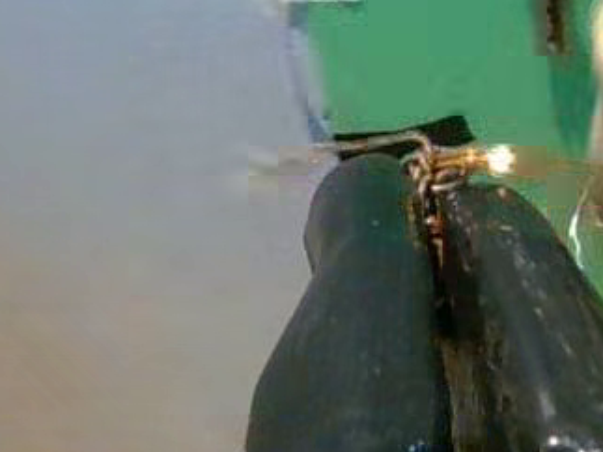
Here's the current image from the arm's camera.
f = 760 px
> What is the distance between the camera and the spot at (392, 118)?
Approximately 35.3 cm
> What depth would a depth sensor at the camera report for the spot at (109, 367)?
Approximately 52.9 cm
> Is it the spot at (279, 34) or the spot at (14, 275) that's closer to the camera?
The spot at (279, 34)
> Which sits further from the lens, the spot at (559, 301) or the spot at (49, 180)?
The spot at (49, 180)
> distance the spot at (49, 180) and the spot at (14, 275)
Approximately 8.8 cm
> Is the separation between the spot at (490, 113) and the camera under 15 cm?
No
